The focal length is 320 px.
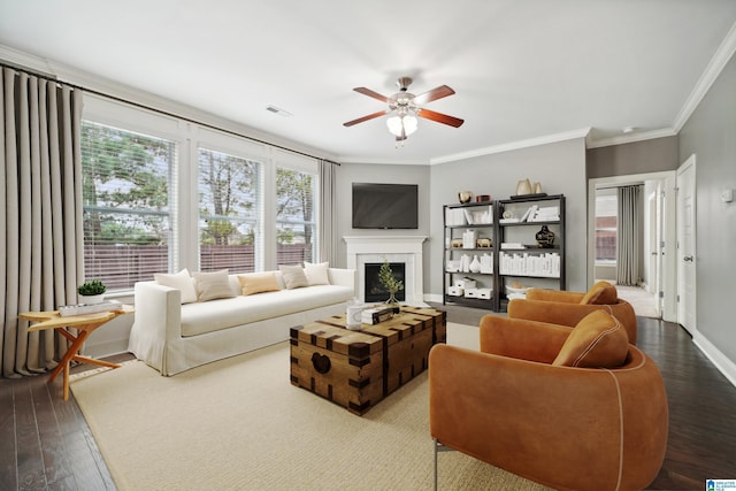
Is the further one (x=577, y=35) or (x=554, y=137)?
(x=554, y=137)

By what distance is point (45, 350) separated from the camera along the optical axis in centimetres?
264

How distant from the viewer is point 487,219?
16.7 ft

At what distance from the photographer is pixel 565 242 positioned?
4.48 metres

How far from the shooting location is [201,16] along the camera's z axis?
2.19 meters

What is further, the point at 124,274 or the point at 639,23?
the point at 124,274

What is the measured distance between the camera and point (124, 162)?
3.27 m

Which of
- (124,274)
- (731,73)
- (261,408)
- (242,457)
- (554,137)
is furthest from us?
(554,137)

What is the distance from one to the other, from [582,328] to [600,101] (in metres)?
3.19

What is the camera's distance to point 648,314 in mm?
4773

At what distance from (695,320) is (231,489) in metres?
4.61

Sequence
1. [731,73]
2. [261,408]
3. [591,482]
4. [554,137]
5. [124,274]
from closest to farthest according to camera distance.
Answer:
[591,482]
[261,408]
[731,73]
[124,274]
[554,137]

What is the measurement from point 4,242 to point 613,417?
388 cm

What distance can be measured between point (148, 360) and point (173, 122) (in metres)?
2.52

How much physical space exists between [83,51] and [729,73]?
202 inches

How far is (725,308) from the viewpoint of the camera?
265cm

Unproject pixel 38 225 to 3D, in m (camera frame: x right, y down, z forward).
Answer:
(-2.67, -0.16, 2.60)

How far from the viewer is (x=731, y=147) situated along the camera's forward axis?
2.50 m

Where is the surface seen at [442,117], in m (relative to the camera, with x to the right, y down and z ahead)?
(0.68, -1.17, 2.95)

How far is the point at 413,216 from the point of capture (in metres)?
5.82

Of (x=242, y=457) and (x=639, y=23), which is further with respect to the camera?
(x=639, y=23)

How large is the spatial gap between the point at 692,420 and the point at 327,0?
3.41 m

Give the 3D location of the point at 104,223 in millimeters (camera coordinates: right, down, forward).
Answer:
(-2577, -213, 3135)
